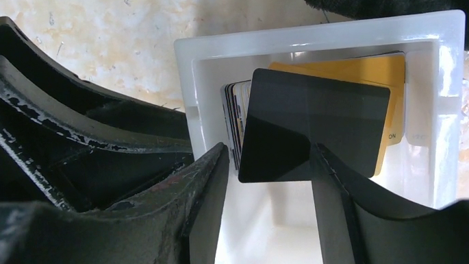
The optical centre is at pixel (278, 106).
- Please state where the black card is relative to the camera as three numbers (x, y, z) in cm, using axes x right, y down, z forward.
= [1.4, 0.2, 14.4]
